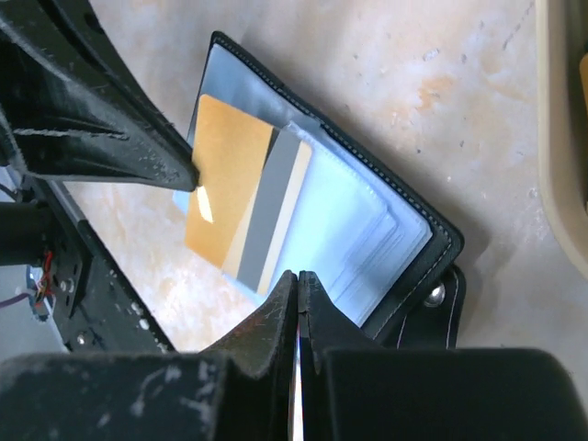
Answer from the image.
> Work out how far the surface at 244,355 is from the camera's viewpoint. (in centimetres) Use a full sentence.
The range from the camera to the surface at 244,355 is 7.5 cm.
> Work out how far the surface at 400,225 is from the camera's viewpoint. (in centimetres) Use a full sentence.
The range from the camera to the surface at 400,225 is 13.5 cm.
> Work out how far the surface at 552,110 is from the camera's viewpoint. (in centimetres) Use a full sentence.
The range from the camera to the surface at 552,110 is 8.6 cm.
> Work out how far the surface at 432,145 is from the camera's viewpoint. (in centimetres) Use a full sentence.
The range from the camera to the surface at 432,145 is 14.8 cm.
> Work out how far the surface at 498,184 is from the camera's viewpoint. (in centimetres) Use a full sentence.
The range from the camera to the surface at 498,184 is 13.2 cm.
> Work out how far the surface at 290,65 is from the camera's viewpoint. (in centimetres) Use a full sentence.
The range from the camera to the surface at 290,65 is 19.7 cm.
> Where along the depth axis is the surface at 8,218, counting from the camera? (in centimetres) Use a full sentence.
The camera's distance to the surface at 8,218 comes out to 37.5 cm.
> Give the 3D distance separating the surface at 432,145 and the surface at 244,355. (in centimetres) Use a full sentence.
The straight-line distance between the surface at 432,145 and the surface at 244,355 is 11.0 cm.
